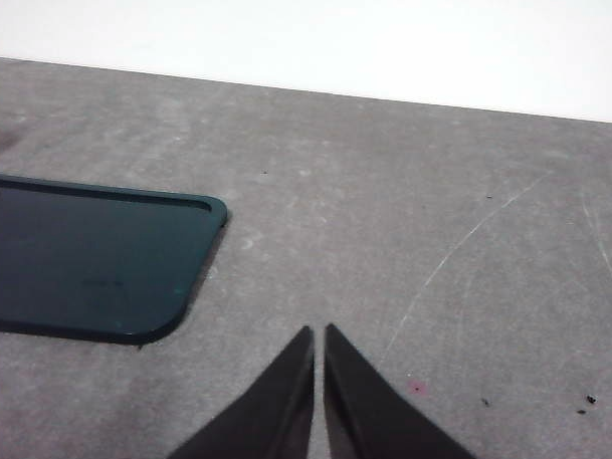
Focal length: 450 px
### What's the distance to the point at (575, 160) from the camera position? A rough figure will do. Don't use digits.
Fifty-four centimetres.

### depth of the point at (355, 107)
A rough figure will do. Don't use digits.
Sixty-four centimetres.

### Checking: how far is the point at (96, 284) from my camera right now? A rough figure will do. Don't use digits.
Thirty centimetres.

### Say which is more distant from the camera: the point at (84, 220) or the point at (124, 113).
The point at (124, 113).

### How far away from the viewer does the point at (233, 296) sit? A rough figure will do. Don't use digits.
Thirty centimetres.

### Any idea how far the point at (575, 160) is from the point at (396, 184)? A rough figure will do. Don't use digits.
Twenty-five centimetres.

